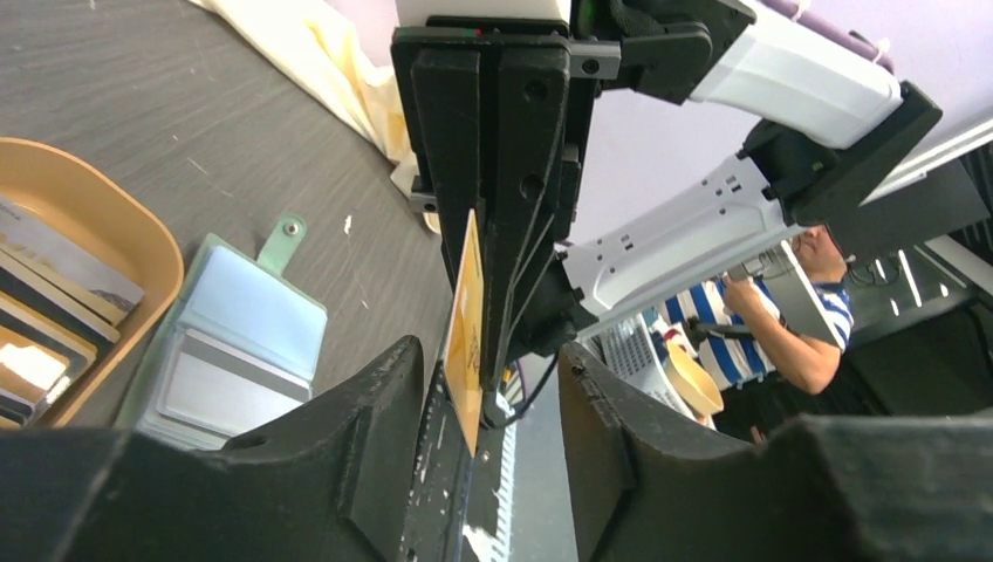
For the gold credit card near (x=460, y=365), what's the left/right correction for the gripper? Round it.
Left 1 centimeter.

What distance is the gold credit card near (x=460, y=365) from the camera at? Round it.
17 centimeters.

